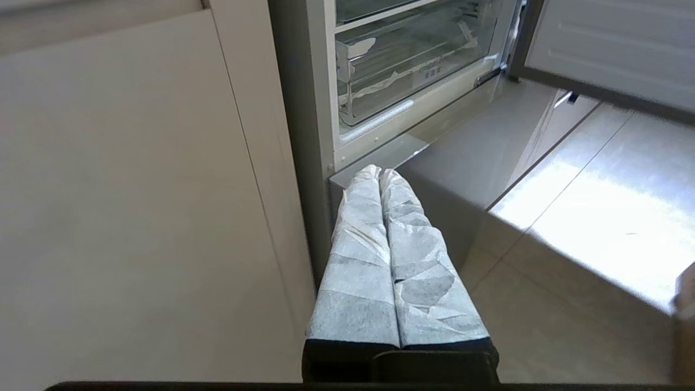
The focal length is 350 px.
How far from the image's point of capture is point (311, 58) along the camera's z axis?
48.3 cm

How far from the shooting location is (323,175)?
25.02 inches

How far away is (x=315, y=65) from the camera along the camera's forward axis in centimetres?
49.1

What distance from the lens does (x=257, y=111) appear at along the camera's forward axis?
513 mm

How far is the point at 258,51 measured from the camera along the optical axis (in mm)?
466

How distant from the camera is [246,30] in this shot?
0.44m

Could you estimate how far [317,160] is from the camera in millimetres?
613

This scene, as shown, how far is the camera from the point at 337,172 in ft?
2.13

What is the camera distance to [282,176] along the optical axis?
61.0 centimetres
